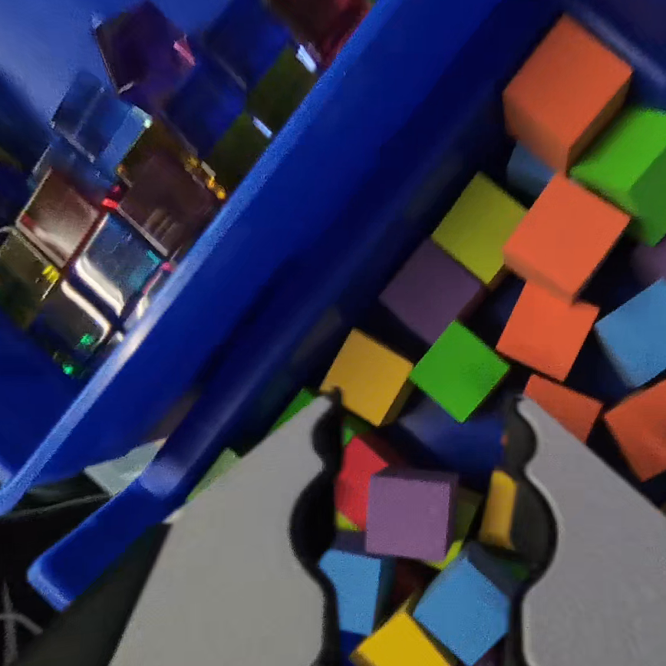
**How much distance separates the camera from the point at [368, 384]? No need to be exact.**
About 22 cm

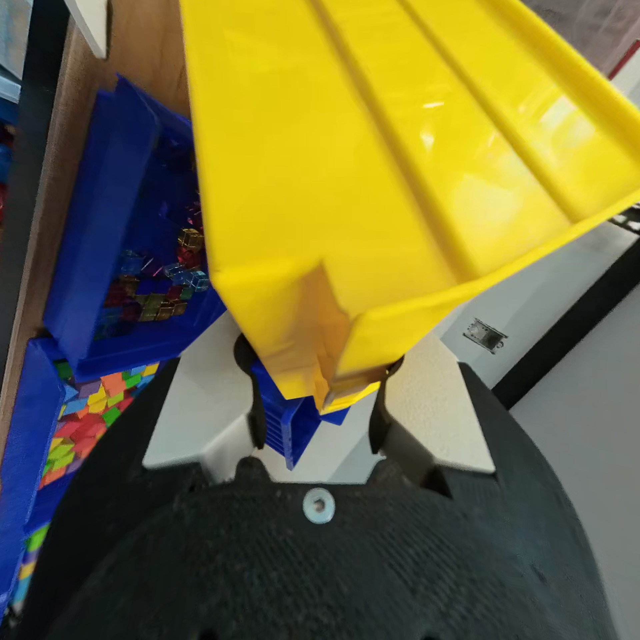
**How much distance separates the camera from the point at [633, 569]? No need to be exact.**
About 37 cm

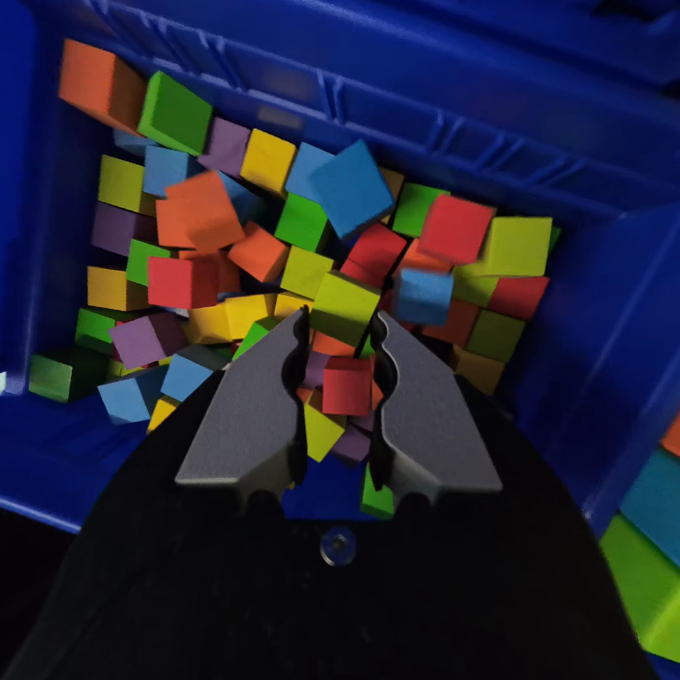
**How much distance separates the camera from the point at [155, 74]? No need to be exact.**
About 14 cm

